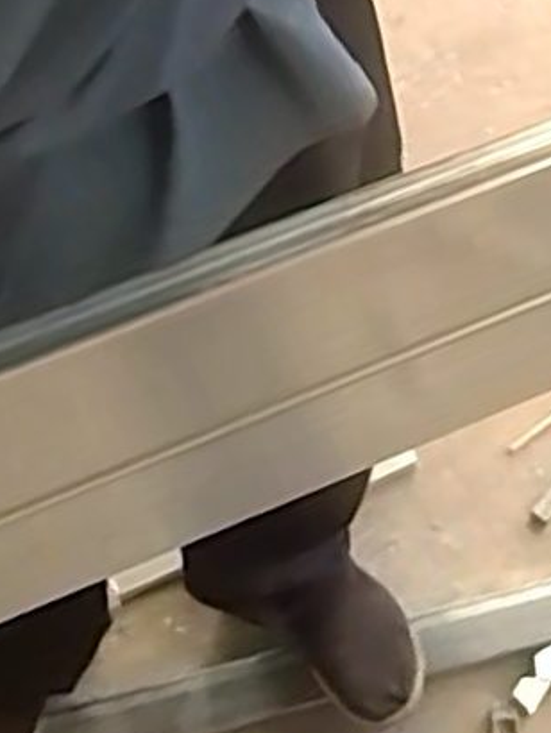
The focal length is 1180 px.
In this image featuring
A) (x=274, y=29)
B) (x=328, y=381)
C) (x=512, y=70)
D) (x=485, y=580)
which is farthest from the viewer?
(x=512, y=70)

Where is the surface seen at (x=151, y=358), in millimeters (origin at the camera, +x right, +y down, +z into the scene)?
(-150, -11, 1480)

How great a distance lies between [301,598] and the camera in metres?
1.206

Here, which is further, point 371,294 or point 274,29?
point 371,294

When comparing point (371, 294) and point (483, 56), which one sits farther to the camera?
point (483, 56)

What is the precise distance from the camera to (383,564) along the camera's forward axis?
51.66 inches

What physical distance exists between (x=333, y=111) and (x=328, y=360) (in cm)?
92.7

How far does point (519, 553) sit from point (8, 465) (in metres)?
0.613

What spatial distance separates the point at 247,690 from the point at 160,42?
3.024ft

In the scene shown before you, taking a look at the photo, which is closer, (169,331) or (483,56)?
(169,331)

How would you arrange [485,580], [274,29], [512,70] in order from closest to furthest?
[274,29], [485,580], [512,70]

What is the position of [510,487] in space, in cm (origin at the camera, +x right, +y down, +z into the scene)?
(26.1, 13.4, 130.2)

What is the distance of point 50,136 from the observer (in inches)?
17.17

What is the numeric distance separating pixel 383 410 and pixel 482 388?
0.392 feet

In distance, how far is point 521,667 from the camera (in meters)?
1.237

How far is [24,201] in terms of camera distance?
0.483 metres

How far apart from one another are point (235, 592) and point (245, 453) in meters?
0.364

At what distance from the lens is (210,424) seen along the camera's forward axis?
1447 millimetres

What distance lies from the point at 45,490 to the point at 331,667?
450 millimetres

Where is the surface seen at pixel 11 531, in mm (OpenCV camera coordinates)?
(-304, 191, 1439)

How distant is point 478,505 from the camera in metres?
1.306

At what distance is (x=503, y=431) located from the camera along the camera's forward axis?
1327 millimetres

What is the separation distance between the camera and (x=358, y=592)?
3.980 feet
